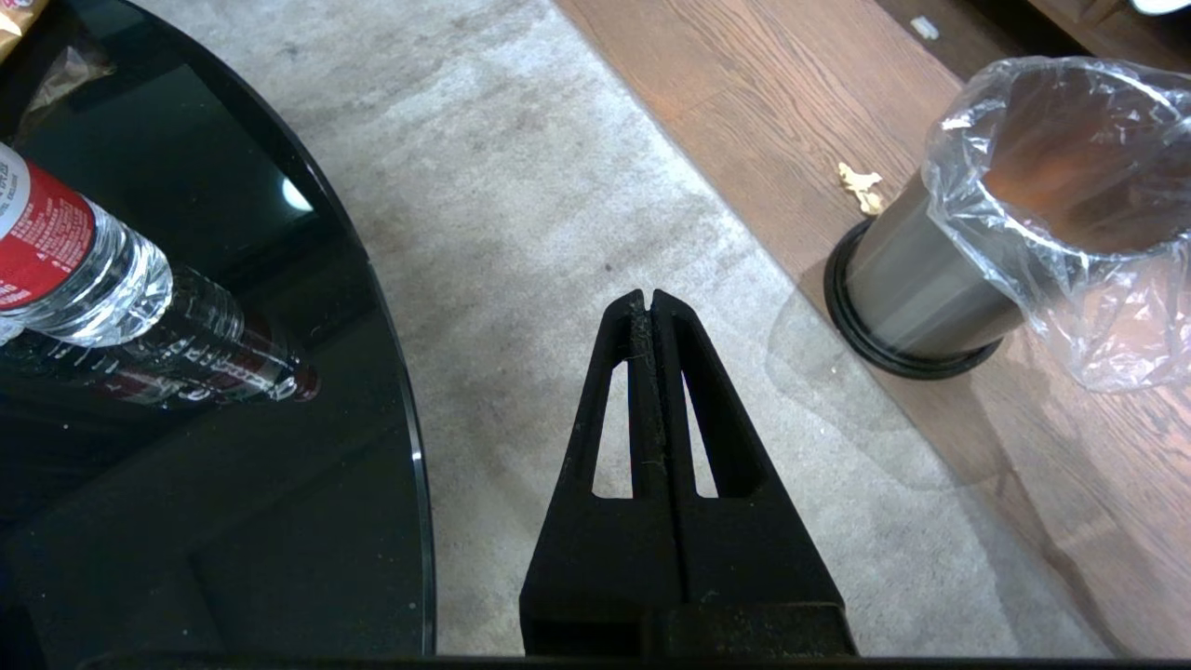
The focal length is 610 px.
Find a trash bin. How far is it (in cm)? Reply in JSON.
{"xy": [1027, 234], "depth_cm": 47.1}
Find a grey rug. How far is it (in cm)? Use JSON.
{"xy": [531, 206], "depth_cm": 84.5}
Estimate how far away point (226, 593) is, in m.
0.283
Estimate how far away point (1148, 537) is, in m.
0.698
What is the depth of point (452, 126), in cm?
89.0
